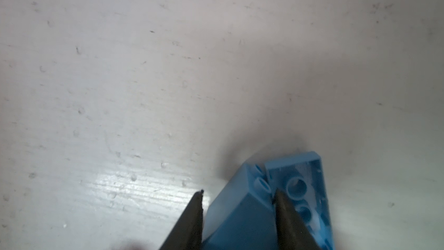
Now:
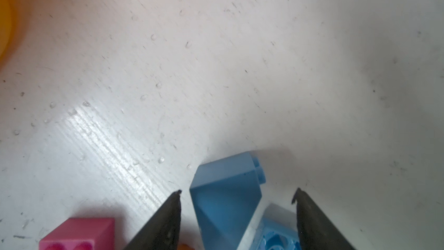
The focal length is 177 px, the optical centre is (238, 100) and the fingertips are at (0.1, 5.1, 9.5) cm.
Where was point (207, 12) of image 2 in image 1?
[72, 2]
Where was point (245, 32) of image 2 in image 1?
out of view
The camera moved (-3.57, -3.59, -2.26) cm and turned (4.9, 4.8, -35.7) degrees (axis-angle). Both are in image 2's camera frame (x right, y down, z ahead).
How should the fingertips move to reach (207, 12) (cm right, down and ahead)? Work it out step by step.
In image 1: (72, 2)
Lens distortion: small
Corrected for the turn = (72, 2) rotated by (-4.9, -4.8, 35.7) degrees = (142, -66)
Shift in y = -66 − 12 = -78 px
Pixels from centre = -66 − 100 = -166 px
Depth = (focal length × move down − pixels from centre × move ahead) ÷ shift = (177 × (-3.59) − (-166) × (-2.26)) ÷ (-78) = (-635.43 − 375.16) ÷ (-78) = -1010.59 ÷ (-78) = 13.0 cm
Right of the camera ≈ -2.3 cm
Down from the camera ≈ -6.0 cm
From the fingertips = (right, down, depth) − fingertips = (-2.3, -6.0, 13.0) − (0.1, 5.1, 9.5) = (-2.4, -11.1, 3.5) cm
Would the fingertips close on that exact spot? no
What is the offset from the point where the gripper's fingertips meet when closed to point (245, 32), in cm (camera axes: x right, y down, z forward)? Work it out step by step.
In image 1: out of view, so can't triangulate
Estimated depth ≈ 12.7 cm
Right of the camera ≈ 0.5 cm
Down from the camera ≈ -4.5 cm
From the fingertips = (right, down, depth) − fingertips = (0.5, -4.5, 12.7) − (0.1, 5.1, 9.5) = (0.4, -9.6, 3.2) cm
Would the fingertips close on that exact spot? no
